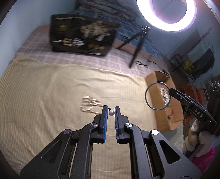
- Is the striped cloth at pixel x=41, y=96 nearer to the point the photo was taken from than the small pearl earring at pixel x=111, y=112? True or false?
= False
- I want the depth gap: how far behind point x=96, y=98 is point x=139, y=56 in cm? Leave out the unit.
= 21.4
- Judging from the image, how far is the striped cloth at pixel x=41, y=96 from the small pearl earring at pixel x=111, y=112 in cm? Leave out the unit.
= 19.3
